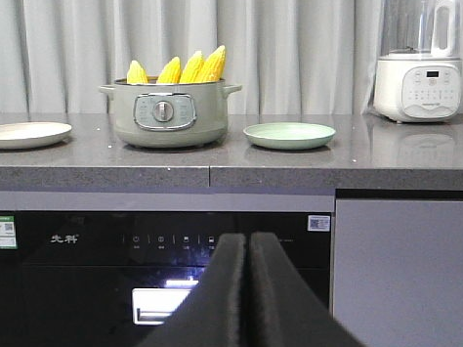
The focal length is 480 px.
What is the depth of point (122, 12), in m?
1.443
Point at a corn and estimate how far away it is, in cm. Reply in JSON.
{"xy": [193, 67], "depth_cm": 111.6}
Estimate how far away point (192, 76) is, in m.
1.105
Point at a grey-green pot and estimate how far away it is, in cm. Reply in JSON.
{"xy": [169, 115], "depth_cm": 94.2}
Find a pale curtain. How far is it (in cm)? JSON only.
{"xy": [35, 17], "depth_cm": 147.3}
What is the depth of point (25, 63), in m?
1.526
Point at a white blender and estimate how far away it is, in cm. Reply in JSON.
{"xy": [417, 57], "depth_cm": 127.2}
